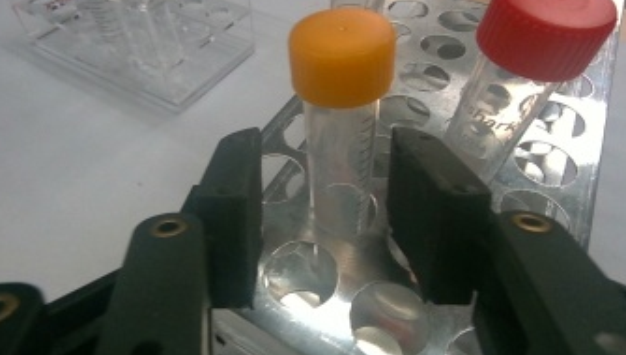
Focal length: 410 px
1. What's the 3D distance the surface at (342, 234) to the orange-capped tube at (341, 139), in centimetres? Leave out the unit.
4.1
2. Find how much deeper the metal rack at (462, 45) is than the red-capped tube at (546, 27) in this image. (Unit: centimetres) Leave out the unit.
10.0
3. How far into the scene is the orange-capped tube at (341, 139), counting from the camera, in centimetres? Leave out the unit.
7.6
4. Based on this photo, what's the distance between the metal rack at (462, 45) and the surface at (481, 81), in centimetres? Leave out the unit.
9.5
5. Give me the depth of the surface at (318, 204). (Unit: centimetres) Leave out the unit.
10.6
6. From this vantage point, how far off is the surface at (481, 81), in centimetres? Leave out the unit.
8.5
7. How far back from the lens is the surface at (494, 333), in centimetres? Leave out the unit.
6.9
